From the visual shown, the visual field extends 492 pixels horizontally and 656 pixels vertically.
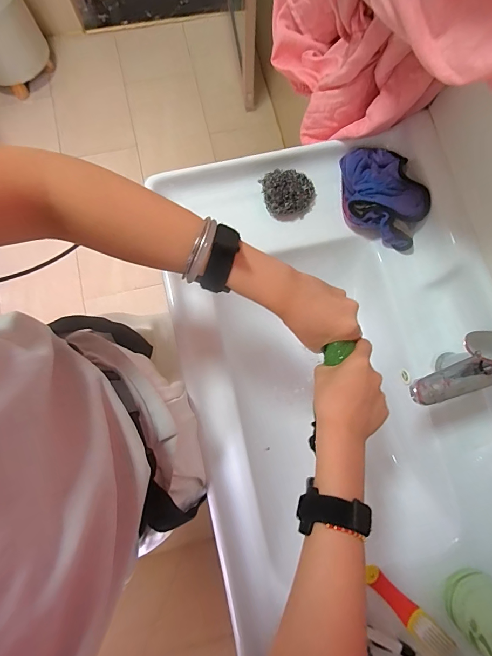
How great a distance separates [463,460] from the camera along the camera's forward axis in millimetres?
525

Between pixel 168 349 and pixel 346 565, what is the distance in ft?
1.670

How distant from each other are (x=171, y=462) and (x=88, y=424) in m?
0.130

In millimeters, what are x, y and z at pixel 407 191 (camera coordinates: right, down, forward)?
(253, -212, 532)

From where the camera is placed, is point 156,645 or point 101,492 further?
point 156,645

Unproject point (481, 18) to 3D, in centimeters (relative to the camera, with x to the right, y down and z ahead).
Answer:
(19.4, -25.3, 27.3)

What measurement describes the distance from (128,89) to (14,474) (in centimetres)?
184.5

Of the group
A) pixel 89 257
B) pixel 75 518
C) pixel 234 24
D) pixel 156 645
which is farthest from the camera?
pixel 234 24

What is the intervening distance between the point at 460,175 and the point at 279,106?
3.661ft

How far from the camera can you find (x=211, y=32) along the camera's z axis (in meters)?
1.575

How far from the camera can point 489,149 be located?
530 mm

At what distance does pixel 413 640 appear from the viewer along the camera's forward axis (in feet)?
1.514

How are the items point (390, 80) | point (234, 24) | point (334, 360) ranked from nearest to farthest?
point (334, 360) → point (390, 80) → point (234, 24)

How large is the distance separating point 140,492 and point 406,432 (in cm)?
43.2

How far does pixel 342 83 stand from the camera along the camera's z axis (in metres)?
0.522

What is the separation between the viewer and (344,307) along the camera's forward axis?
0.356 metres

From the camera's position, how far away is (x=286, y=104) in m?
1.424

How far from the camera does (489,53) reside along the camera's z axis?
0.886 ft

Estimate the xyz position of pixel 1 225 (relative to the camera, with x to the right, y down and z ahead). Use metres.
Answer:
(-0.164, -0.070, 0.249)

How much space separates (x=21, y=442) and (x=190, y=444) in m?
0.255

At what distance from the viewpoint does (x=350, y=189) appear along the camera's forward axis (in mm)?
561

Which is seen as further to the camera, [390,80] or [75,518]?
[390,80]

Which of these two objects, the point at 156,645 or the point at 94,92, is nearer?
the point at 156,645
